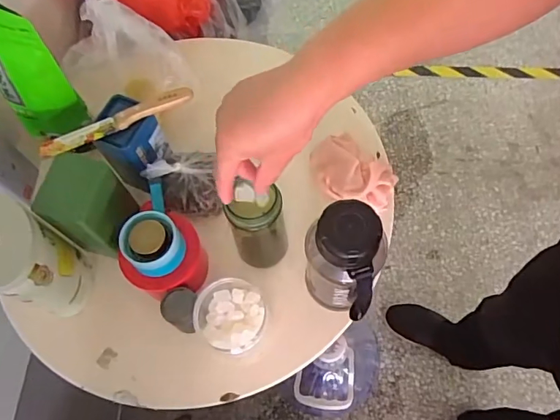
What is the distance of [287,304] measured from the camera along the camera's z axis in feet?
2.063

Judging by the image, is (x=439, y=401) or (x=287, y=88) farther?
(x=439, y=401)

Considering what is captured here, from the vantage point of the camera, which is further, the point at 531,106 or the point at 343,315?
the point at 531,106

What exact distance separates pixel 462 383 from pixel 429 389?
9.0cm

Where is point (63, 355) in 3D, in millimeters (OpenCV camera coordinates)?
(-281, 189, 607)

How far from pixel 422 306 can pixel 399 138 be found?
0.578 m

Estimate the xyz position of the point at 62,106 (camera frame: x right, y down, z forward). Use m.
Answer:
(-0.296, -0.141, 0.635)

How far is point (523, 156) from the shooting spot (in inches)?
60.29

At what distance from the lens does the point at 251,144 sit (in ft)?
1.339

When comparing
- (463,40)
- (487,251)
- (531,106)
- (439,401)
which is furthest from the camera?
(531,106)

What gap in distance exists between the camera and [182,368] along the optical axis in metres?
0.608

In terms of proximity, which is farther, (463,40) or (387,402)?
(387,402)

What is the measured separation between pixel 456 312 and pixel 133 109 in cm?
107.4

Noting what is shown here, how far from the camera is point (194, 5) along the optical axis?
2.830ft

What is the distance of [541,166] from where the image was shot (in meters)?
1.510

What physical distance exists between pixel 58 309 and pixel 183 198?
22.4 cm

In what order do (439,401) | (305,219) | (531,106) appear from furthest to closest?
(531,106), (439,401), (305,219)

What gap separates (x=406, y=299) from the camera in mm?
1348

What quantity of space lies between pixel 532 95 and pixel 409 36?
1489 millimetres

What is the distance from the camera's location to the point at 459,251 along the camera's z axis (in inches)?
55.55

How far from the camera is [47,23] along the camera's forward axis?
90.0 centimetres

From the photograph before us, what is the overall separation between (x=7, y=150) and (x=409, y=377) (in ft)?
3.618

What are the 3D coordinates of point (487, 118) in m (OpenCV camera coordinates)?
(0.709, -0.314, 1.597)
